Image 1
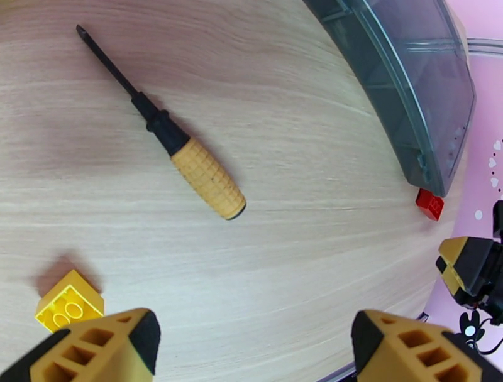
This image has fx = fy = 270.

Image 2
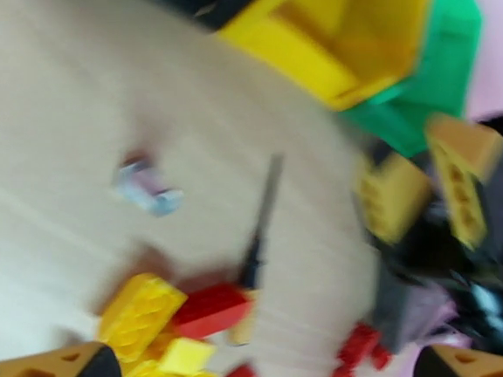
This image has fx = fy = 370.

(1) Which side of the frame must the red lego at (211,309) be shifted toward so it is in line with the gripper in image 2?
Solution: Right.
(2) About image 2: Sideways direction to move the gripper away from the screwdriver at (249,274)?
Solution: Right.
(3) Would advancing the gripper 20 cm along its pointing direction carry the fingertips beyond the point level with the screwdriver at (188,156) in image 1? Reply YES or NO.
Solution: YES.
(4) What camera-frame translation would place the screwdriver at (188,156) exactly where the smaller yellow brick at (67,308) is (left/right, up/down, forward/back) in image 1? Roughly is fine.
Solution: 8 cm left, then 9 cm down, then 2 cm back.
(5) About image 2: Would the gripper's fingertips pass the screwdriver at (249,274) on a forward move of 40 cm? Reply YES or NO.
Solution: YES.
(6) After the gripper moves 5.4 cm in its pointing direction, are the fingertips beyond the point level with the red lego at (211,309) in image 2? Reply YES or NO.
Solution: NO.
